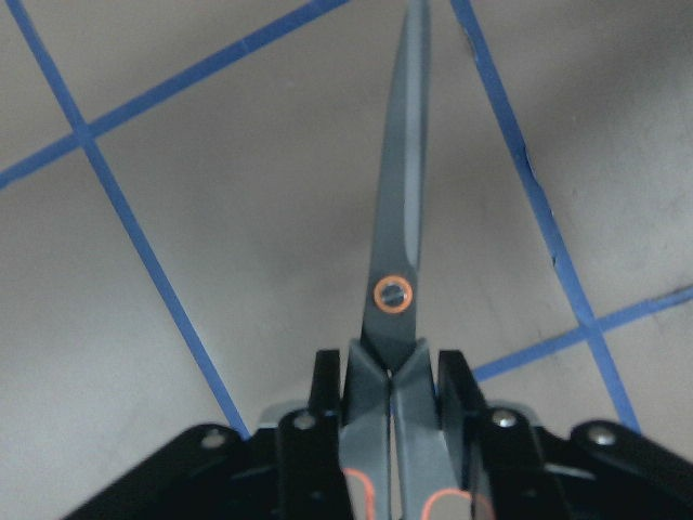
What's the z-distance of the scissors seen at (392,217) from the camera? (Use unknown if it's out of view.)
roughly 14.3 centimetres
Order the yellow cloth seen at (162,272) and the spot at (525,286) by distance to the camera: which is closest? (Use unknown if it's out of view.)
unknown
